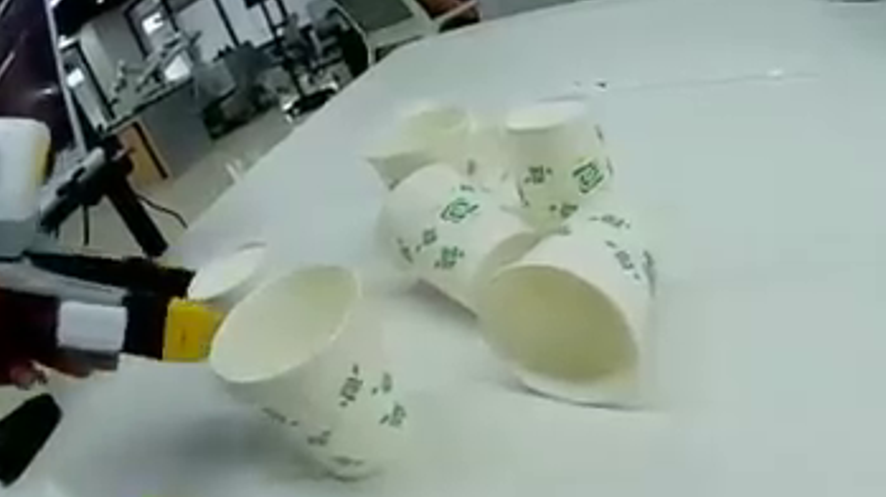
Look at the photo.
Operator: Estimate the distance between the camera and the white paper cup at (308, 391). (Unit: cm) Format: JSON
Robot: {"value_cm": 19.9}
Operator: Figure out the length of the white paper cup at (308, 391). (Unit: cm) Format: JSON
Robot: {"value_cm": 9.9}
